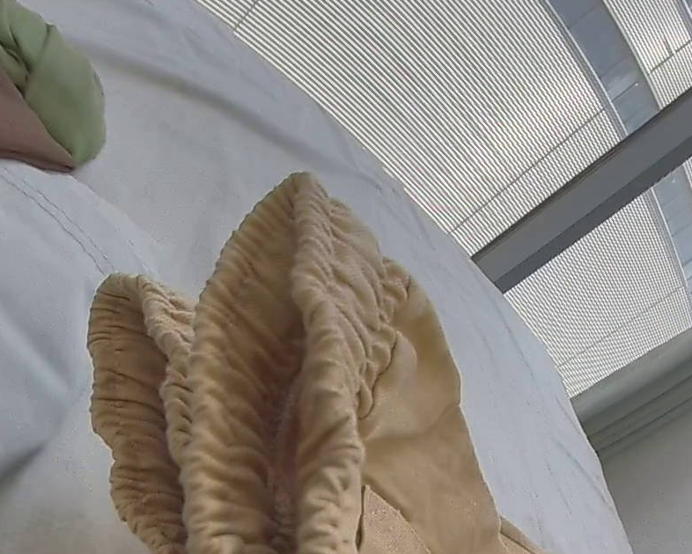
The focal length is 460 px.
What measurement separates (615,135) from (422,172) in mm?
622

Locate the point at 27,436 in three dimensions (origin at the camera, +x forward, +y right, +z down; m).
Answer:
(0.107, -0.093, 0.043)

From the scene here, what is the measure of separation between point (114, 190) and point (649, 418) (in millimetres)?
2084

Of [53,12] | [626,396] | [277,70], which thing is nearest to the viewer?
[53,12]

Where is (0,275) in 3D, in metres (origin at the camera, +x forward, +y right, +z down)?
(0.112, -0.099, -0.006)

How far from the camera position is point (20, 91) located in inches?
7.54

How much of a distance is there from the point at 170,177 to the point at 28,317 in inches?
7.76

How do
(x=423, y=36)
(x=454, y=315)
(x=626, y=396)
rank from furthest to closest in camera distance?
(x=626, y=396)
(x=423, y=36)
(x=454, y=315)

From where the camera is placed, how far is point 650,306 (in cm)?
160.3

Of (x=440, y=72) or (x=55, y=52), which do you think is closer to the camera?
(x=55, y=52)

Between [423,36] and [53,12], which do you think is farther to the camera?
[423,36]

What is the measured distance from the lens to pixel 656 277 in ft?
5.050

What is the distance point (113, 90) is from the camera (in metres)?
0.323

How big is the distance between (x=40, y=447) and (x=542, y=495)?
0.543m

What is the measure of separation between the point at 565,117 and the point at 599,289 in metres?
0.592

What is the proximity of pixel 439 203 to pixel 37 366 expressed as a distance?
1368mm

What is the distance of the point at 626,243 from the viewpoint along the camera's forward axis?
4.802 feet

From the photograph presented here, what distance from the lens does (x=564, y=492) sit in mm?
591

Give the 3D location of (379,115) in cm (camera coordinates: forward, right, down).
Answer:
(124.2, 9.3, -42.5)

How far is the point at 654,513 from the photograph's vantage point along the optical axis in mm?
1516

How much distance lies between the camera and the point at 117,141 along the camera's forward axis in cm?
27.9

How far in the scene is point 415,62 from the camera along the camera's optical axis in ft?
3.883

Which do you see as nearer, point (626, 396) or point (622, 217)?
point (622, 217)
